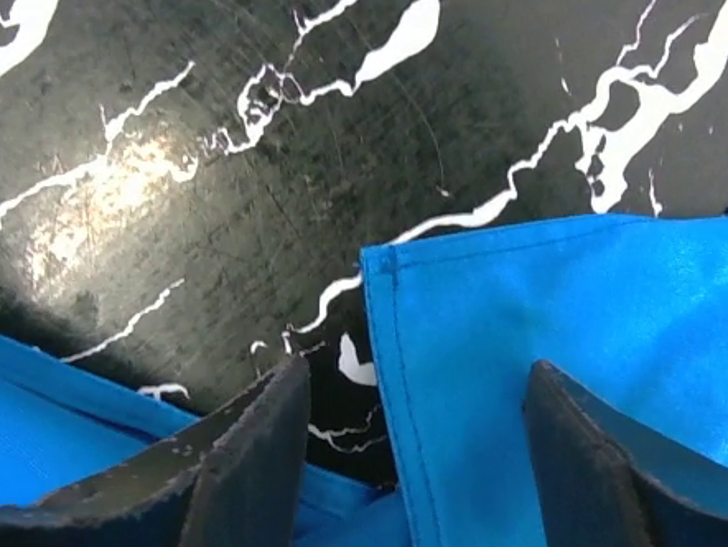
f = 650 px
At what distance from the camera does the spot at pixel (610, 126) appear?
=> about 15cm
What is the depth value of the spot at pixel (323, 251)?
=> about 15cm
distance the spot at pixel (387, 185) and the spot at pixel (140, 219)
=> about 6cm
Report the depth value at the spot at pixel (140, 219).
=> about 15cm
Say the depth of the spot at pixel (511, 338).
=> about 15cm
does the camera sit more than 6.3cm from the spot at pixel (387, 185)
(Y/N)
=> Y
